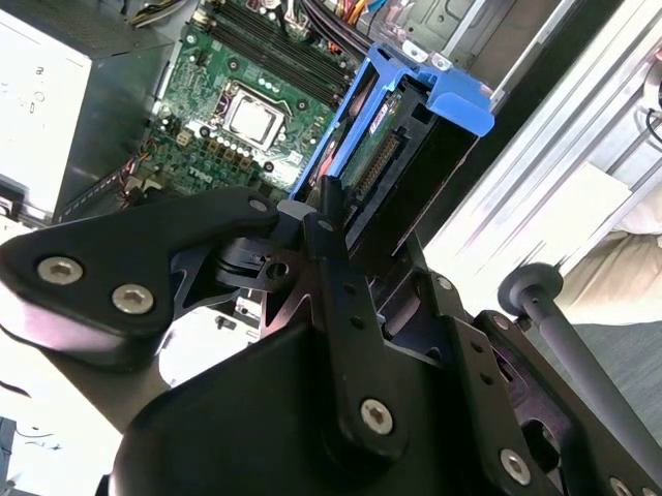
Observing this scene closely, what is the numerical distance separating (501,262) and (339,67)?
0.31 metres

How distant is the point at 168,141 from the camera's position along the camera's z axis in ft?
1.40

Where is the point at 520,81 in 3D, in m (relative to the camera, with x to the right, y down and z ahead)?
(0.116, -0.100, 0.247)

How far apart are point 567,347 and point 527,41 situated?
1.124 feet

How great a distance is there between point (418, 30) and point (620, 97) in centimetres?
22.0

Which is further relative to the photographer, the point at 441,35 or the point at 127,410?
the point at 441,35

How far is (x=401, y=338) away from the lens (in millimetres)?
125

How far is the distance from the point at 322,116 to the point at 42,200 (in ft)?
0.83

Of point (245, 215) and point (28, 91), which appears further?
point (28, 91)

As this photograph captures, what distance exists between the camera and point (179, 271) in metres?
0.09

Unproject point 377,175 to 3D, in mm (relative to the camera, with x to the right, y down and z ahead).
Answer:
(15, -23, 132)

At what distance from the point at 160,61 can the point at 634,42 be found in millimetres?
450

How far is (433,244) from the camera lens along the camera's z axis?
1.646 feet

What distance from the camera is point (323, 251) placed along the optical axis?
0.10 m

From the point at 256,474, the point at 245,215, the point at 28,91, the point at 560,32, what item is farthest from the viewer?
the point at 28,91

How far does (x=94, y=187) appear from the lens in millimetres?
373

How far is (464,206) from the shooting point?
0.48 metres

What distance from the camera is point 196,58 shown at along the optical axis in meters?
0.39

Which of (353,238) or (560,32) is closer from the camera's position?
(353,238)

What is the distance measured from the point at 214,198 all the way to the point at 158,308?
0.141 feet

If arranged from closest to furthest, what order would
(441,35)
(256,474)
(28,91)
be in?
(256,474) → (28,91) → (441,35)

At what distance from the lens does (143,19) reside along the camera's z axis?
14.08 inches

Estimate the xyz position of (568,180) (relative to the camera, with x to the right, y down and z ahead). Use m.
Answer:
(0.267, -0.073, 0.455)
